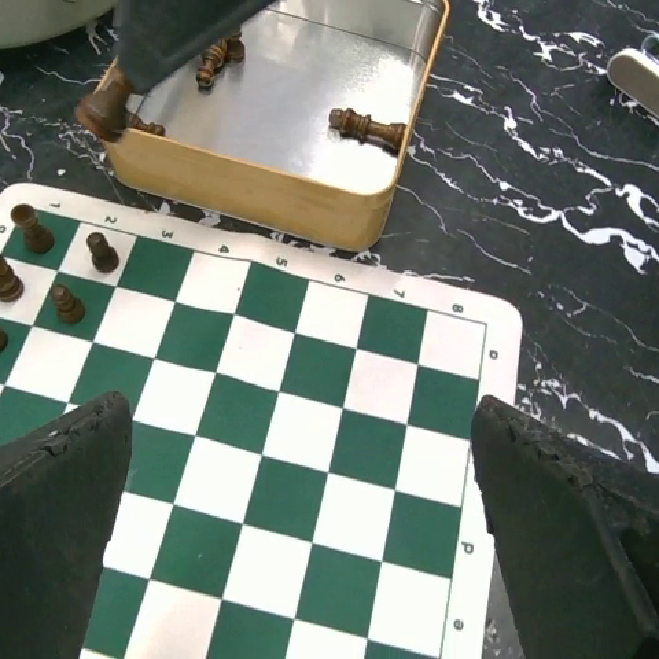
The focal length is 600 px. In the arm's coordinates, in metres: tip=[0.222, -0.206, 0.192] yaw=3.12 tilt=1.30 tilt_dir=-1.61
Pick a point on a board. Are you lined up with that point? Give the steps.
Board: at (301, 364)
Spot straight below the gripper: (275, 506)
Offset right in the picture: about 0.012 m
Offset up in the picture: about 0.079 m
Picture right, in the arm's axes = (cos(yaw), sin(yaw)) = (cos(3.12), sin(3.12)) = (-1.000, 0.022)
Picture up, in the arm's axes = (-sin(yaw), cos(yaw)) = (-0.022, -1.000)
Move = offset right * picture right + offset up * picture up = 0.012 * (-1.000, 0.022) + 0.079 * (-0.022, -1.000) = (-0.014, -0.079) m
Goal = tip + move = (0.222, -0.206) + (-0.014, -0.079) = (0.208, -0.285) m
Distance to move = sqrt((-0.014)^2 + (-0.079)^2) = 0.080 m
Lined up (within 0.02 m)? 0.080 >= 0.02, so no
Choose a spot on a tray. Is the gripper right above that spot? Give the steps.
Tray: at (346, 40)
Spot straight below the gripper: (275, 506)
Offset right in the picture: about 0.043 m
Offset up in the picture: about 0.336 m
Picture right, in the arm's axes = (cos(yaw), sin(yaw)) = (cos(3.12), sin(3.12)) = (-1.000, 0.022)
Picture up, in the arm's axes = (-sin(yaw), cos(yaw)) = (-0.022, -1.000)
Move = offset right * picture right + offset up * picture up = 0.043 * (-1.000, 0.022) + 0.336 * (-0.022, -1.000) = (-0.050, -0.335) m
Goal = tip + move = (0.222, -0.206) + (-0.050, -0.335) = (0.172, -0.541) m
Distance to move = sqrt((-0.050)^2 + (-0.335)^2) = 0.339 m
Lined up (within 0.02 m)? 0.339 >= 0.02, so no
